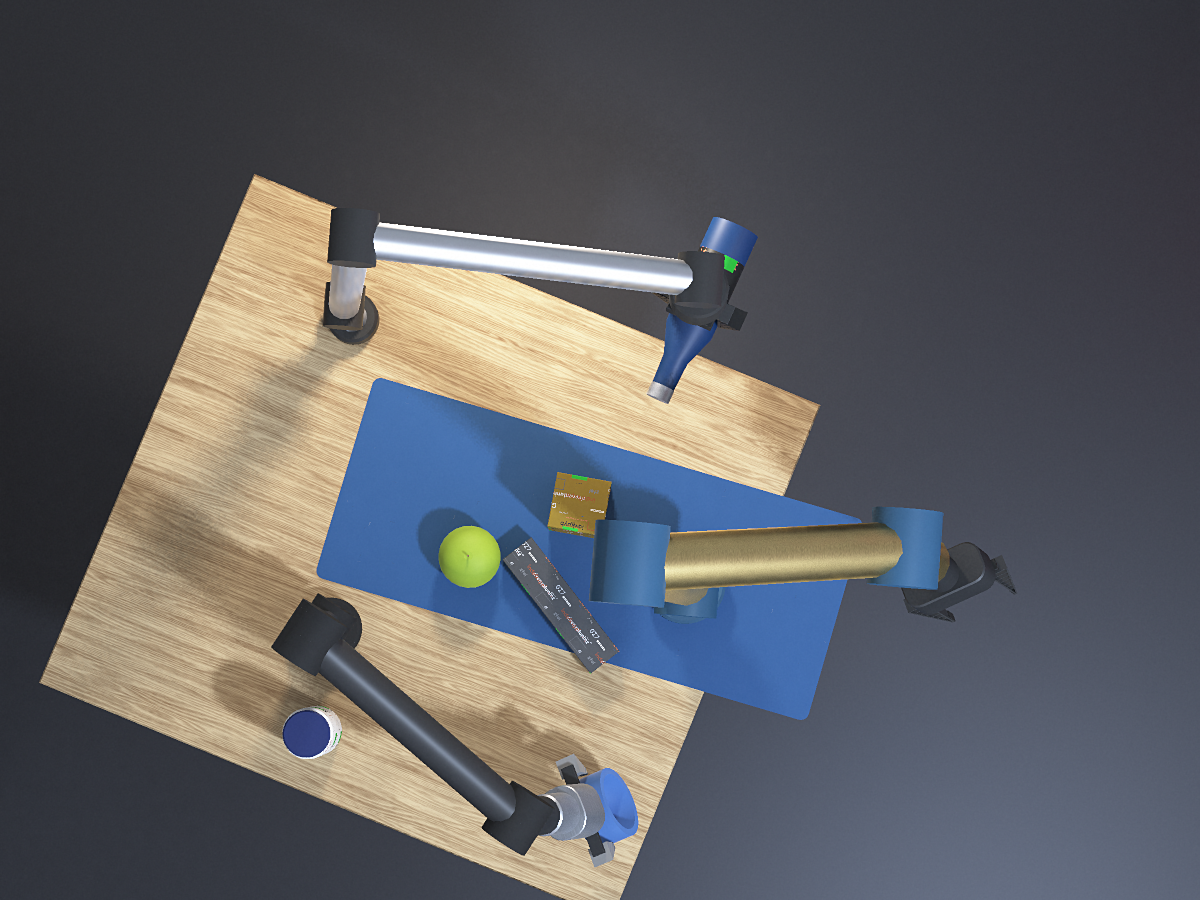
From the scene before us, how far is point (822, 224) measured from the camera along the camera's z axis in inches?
178.62

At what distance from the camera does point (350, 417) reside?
372.9cm

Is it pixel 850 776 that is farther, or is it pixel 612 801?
pixel 850 776

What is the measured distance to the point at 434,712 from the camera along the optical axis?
3.702m

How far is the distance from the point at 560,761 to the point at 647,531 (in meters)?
0.678

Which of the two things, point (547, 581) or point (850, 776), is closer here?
point (547, 581)

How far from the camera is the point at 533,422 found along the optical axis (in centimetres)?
372.9

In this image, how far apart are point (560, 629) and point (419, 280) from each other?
50.9 cm

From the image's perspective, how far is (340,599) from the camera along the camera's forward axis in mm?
3681

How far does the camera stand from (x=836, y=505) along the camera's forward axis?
450.5 centimetres

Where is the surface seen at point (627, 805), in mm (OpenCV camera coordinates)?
(36, 464, 3613)

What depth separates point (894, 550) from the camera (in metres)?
3.127

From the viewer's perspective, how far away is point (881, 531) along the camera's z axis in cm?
312.9

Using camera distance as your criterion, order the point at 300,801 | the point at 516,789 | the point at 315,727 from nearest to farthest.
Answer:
the point at 516,789, the point at 315,727, the point at 300,801

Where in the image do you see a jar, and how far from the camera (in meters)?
[311, 732], 3.551 meters

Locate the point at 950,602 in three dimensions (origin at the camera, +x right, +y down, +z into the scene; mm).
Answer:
(419, 182, 3309)

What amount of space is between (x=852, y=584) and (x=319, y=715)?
1.223m

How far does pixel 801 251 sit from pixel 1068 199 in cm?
44.6
